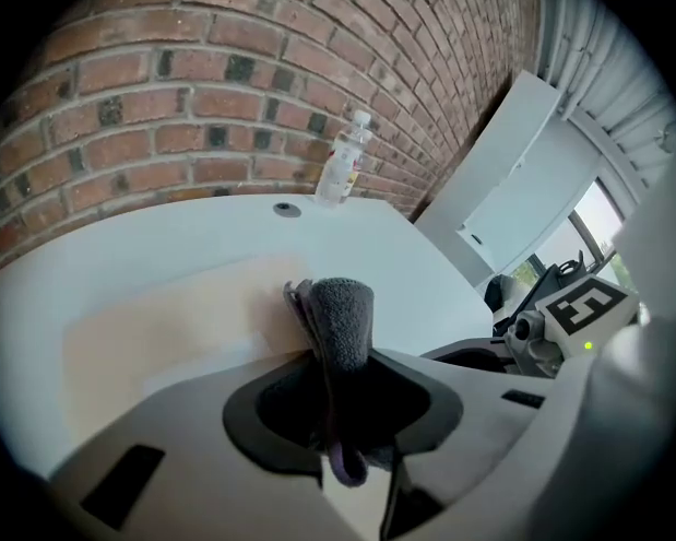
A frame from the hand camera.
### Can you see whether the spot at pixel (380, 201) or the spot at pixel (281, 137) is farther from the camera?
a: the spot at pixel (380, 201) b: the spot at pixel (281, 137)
a

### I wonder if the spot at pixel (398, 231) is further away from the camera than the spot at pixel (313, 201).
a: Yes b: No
a

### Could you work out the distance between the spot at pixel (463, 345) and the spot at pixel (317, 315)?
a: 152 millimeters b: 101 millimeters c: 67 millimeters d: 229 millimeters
a

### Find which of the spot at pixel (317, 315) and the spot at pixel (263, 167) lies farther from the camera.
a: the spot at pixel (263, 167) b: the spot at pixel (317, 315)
a

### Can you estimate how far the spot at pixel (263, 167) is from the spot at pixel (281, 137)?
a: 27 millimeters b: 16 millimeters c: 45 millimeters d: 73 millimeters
d

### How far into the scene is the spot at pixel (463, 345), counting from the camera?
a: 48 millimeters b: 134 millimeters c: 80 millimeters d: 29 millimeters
b

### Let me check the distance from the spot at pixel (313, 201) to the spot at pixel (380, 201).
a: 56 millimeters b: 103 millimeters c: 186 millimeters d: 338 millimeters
d

